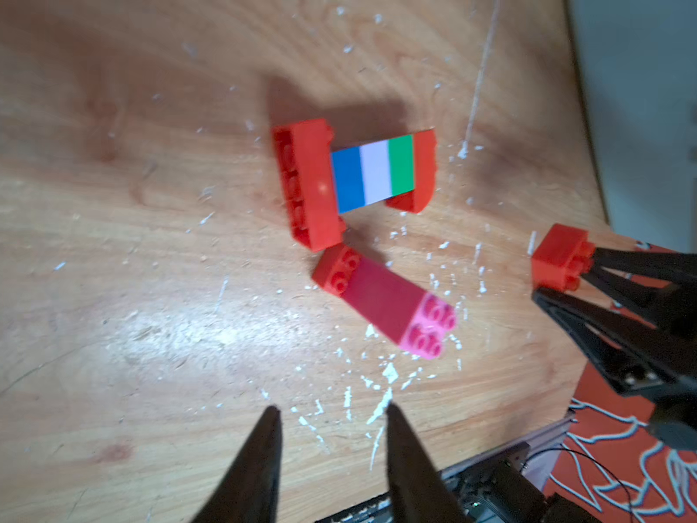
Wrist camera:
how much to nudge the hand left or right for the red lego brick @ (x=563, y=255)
right 0.158 metres
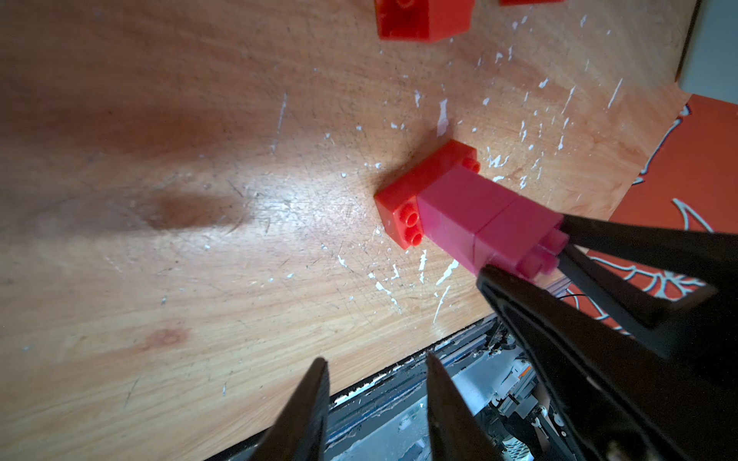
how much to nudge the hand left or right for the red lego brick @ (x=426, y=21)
right 0.017 metres
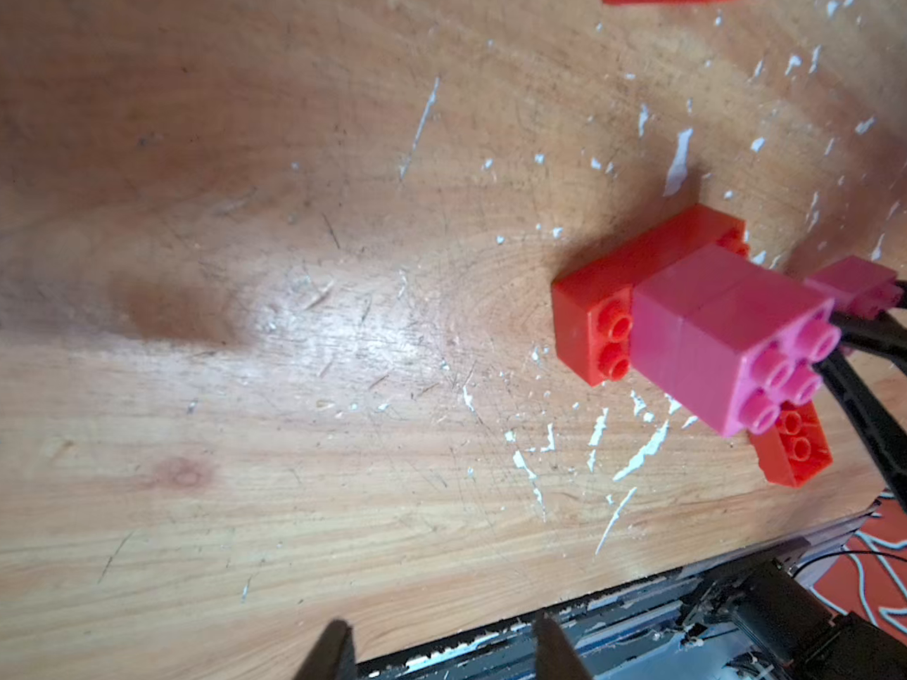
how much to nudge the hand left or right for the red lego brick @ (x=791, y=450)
right 0.202 metres
